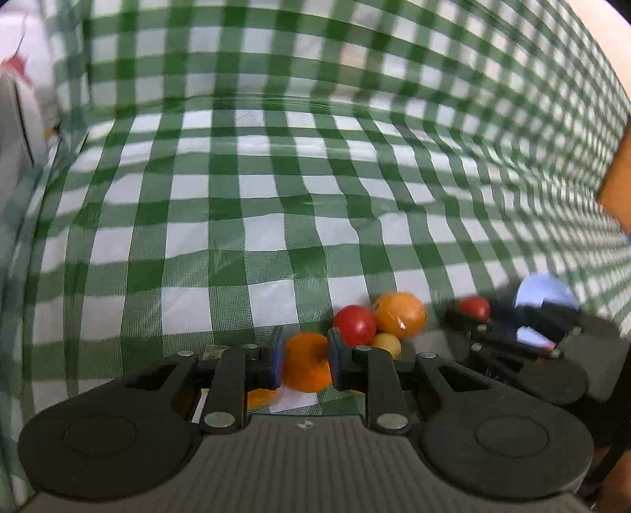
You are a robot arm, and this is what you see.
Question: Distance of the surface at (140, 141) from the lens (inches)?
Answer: 9.9 inches

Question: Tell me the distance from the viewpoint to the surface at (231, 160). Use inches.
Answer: 10.3 inches

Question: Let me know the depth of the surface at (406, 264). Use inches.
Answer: 9.8 inches

